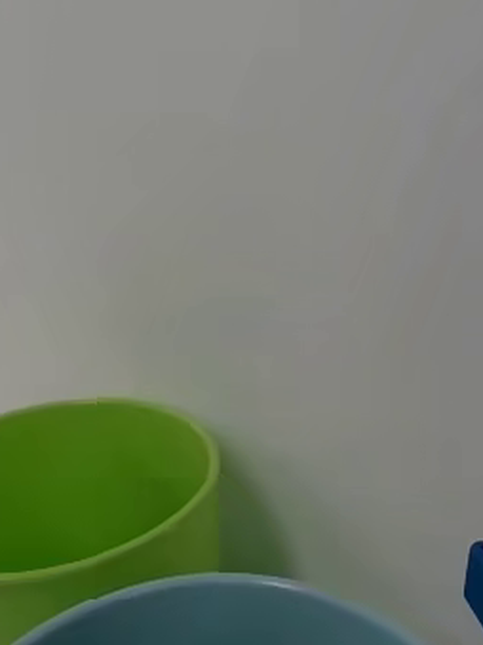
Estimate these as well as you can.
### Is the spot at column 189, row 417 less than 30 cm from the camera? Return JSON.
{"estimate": false}

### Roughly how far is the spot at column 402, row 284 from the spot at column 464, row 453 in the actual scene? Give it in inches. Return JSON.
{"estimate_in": 2.9}

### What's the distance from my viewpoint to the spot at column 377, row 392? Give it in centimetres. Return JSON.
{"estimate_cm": 32.5}

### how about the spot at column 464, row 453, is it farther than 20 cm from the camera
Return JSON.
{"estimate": true}

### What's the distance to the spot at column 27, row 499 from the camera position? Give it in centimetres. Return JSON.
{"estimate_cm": 43.3}

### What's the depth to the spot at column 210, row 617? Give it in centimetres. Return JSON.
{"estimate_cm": 27.1}

